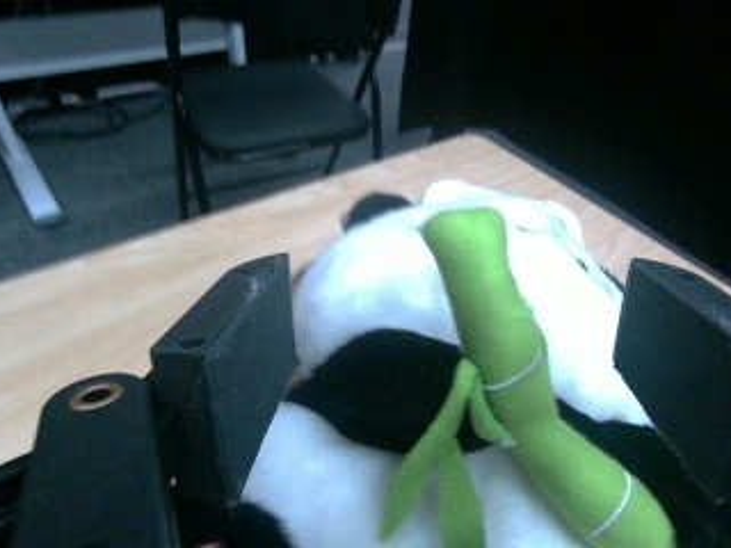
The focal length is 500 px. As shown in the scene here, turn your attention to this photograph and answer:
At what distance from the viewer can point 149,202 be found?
154.2 cm

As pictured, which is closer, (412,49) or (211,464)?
(211,464)

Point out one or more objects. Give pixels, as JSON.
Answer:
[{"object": "green bamboo stalk", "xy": [510, 377]}]

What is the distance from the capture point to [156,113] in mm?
1943

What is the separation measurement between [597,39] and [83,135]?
5.414ft

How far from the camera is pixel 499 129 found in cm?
143.2

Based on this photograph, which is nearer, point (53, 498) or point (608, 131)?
point (53, 498)

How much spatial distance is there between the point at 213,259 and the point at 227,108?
0.73 meters

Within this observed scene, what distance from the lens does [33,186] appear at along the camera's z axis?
1511 millimetres

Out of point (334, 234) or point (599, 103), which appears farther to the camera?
point (599, 103)

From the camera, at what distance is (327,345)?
16.4 centimetres

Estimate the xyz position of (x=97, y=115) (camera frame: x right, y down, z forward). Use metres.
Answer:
(-0.973, -0.580, 1.898)

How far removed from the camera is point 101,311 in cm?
39.5

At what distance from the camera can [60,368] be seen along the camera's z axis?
35.6 cm

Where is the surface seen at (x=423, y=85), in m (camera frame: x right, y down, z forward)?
(0.178, -0.570, 1.487)

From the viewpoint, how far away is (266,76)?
120.7cm

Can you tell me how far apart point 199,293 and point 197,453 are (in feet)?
1.18

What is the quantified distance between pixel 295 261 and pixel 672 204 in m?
0.95
